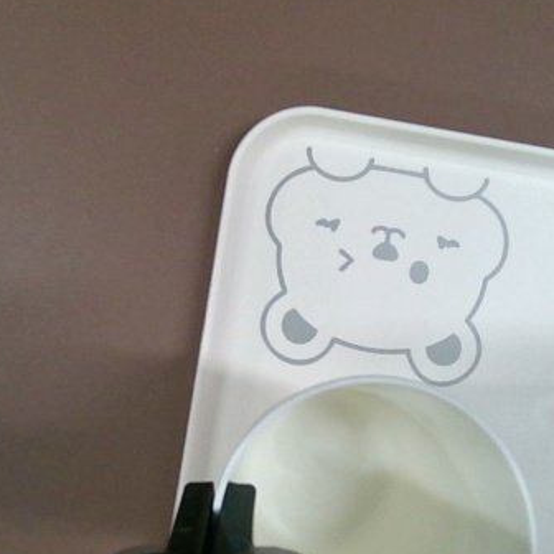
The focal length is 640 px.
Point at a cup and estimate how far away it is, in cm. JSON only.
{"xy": [384, 503], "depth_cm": 22.1}
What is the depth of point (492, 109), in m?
0.27
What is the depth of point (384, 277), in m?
0.27
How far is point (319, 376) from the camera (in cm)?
26.7
